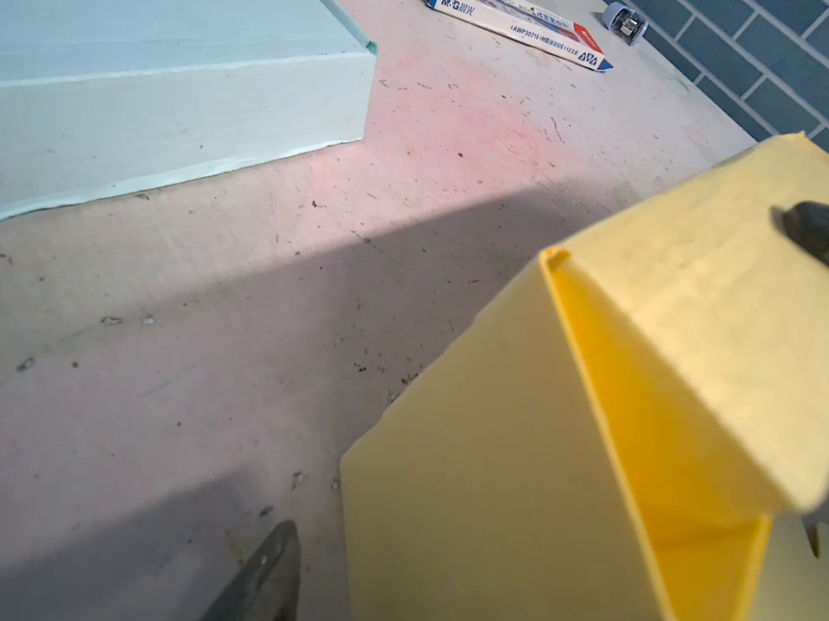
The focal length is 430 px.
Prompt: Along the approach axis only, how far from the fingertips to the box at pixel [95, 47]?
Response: 8.7 centimetres.

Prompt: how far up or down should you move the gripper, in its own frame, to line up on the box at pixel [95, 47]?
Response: 9.0 centimetres up.

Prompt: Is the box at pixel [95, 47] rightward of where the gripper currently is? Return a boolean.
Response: False

